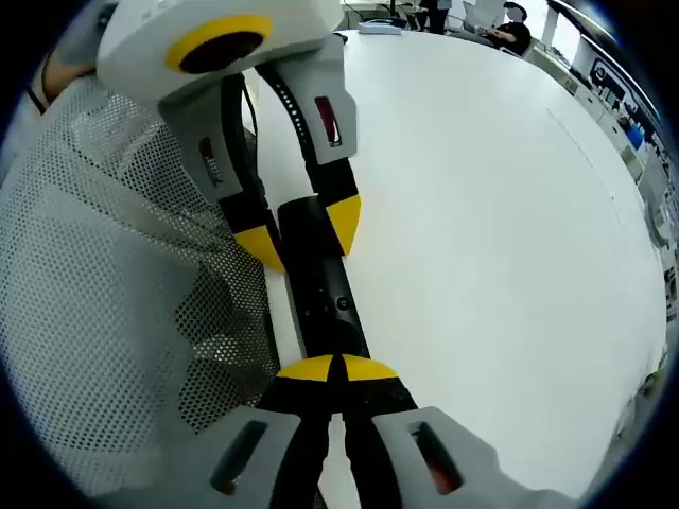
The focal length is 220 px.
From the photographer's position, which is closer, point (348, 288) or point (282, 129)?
point (348, 288)

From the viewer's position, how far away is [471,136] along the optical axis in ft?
0.650

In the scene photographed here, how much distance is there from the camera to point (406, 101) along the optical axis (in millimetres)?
227

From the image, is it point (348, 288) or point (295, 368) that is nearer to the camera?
point (295, 368)

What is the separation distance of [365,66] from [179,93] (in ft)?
1.148

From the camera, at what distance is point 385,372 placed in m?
0.083

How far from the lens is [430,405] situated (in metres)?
0.117

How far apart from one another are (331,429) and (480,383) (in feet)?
0.363

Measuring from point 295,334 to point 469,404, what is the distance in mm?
139

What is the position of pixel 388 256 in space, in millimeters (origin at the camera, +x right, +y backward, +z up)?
(37, -158, -1)

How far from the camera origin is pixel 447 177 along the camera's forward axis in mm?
179

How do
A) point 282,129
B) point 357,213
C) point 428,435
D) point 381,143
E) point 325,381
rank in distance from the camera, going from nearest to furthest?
1. point 428,435
2. point 325,381
3. point 357,213
4. point 381,143
5. point 282,129

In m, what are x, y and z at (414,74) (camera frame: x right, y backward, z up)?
(0.124, -0.259, 0.292)

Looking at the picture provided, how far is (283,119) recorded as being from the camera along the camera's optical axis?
0.230 metres

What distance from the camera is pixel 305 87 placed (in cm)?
8.3

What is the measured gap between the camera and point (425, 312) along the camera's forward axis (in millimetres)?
142

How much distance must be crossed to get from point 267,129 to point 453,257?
0.239m
